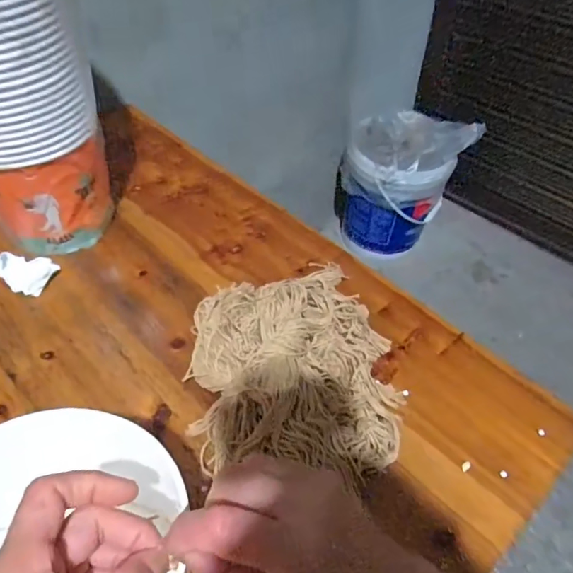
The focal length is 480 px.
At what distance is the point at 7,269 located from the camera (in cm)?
55.5

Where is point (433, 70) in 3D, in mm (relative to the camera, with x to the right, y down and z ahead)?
(484, -707, 1569)

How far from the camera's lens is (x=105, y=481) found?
0.239 metres

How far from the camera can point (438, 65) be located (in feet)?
5.064

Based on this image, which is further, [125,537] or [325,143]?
[325,143]

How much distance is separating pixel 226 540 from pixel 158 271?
1.369 ft

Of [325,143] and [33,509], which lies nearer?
[33,509]

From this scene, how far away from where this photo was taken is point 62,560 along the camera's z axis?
0.216 meters

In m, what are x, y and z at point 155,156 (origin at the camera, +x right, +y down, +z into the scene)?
(-0.204, -0.203, 0.753)

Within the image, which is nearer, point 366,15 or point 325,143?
point 366,15

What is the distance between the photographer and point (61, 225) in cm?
57.1

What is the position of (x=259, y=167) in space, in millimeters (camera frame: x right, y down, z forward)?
(-80, -354, 1427)

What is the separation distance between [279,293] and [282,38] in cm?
100.6

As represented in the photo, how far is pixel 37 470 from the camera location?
11.57 inches

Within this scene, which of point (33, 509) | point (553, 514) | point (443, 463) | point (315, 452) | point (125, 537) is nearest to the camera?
point (33, 509)

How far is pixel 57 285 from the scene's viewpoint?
561mm

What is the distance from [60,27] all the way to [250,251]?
0.985 feet

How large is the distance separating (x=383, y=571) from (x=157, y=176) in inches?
23.22

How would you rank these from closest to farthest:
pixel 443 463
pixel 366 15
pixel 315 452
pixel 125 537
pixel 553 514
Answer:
pixel 125 537 < pixel 315 452 < pixel 443 463 < pixel 553 514 < pixel 366 15

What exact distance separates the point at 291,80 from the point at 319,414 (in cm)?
114.0

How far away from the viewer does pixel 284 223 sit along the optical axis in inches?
25.23

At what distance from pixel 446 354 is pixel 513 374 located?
0.067 metres

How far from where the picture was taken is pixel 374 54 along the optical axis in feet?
4.526
